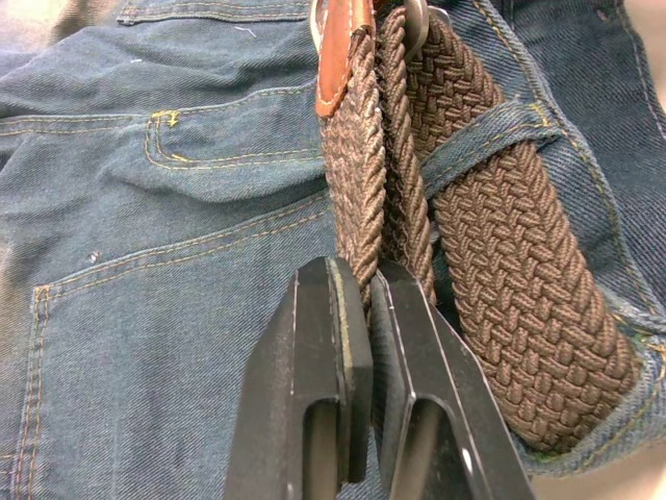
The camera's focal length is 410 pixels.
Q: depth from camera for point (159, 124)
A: 22.3 cm
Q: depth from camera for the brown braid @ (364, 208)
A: 9.5 cm
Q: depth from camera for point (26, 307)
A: 22.0 cm
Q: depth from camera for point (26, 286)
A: 22.3 cm
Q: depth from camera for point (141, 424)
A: 17.8 cm
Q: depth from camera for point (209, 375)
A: 17.5 cm
